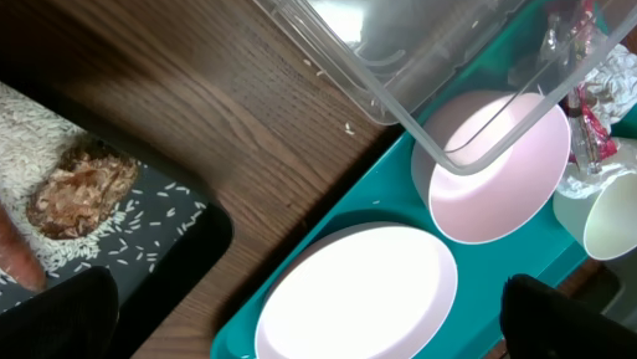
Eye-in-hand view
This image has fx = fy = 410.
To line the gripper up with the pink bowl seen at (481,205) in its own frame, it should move 14.1 cm to the right and 11.7 cm down.
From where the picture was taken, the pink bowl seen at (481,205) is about 33.2 cm away.
